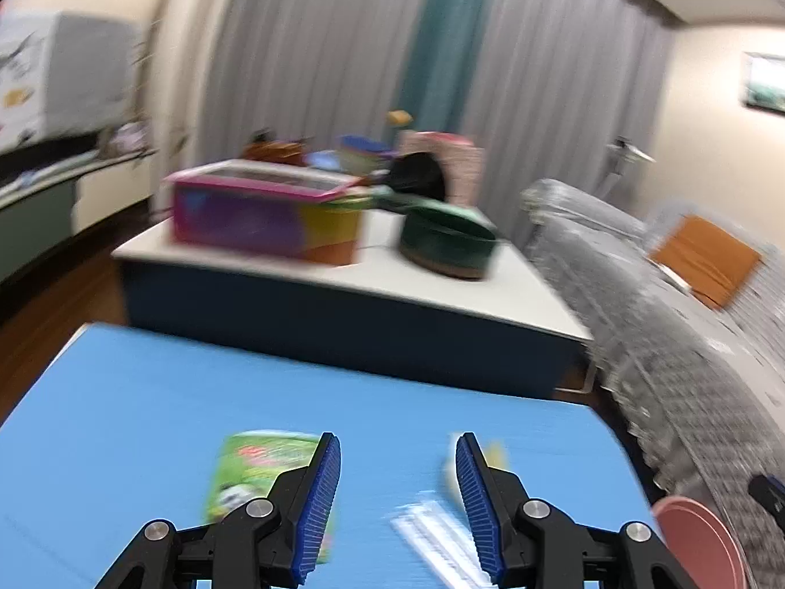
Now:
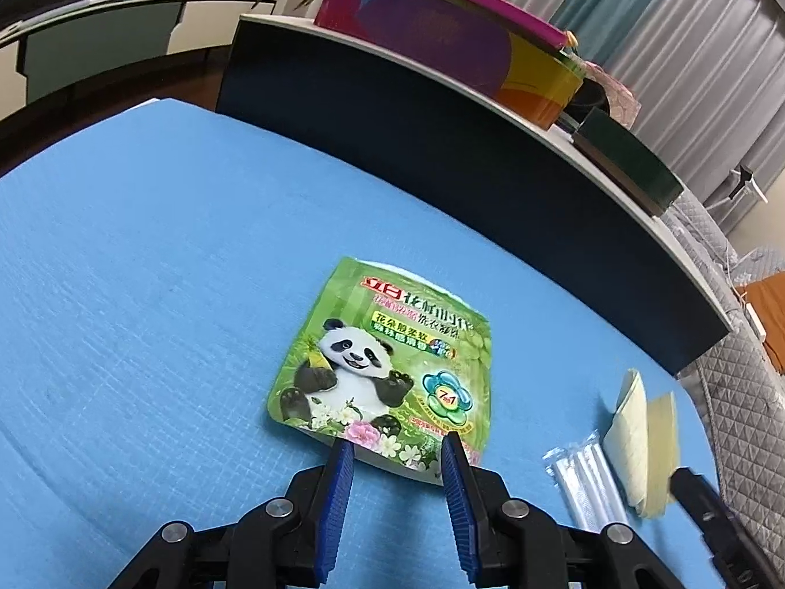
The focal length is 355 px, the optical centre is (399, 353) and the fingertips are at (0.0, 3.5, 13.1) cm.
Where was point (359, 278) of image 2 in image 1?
[235, 449]
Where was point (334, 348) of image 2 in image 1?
[226, 498]
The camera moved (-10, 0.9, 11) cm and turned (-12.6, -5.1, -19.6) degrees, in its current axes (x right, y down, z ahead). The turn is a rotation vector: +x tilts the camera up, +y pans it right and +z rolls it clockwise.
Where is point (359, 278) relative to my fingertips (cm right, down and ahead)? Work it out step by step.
In image 1: (235, 449)
Lens distortion: too large to triangulate
Depth: about 17.0 cm
Right of the camera = (x - centre x) * depth / focal length = (359 - 399) * 17.0 / 355 = -1.9 cm
Down from the camera = (y - centre y) * depth / focal length = (278 - 353) * 17.0 / 355 = -3.6 cm
From the fingertips = (right, down, depth) - fingertips = (-1.9, -3.6, 17.0) - (0.0, 3.5, 13.1) = (-1.9, -7.1, 3.9) cm
Is that point where the fingertips would close? no
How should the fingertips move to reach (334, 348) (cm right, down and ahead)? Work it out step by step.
In image 1: (226, 498)
Lens distortion: too large to triangulate
Depth: about 13.8 cm
Right of the camera = (x - centre x) * depth / focal length = (334 - 399) * 13.8 / 355 = -2.5 cm
Down from the camera = (y - centre y) * depth / focal length = (348 - 353) * 13.8 / 355 = -0.2 cm
From the fingertips = (right, down, depth) - fingertips = (-2.5, -0.2, 13.8) - (0.0, 3.5, 13.1) = (-2.5, -3.7, 0.7) cm
Is that point where the fingertips would close? no
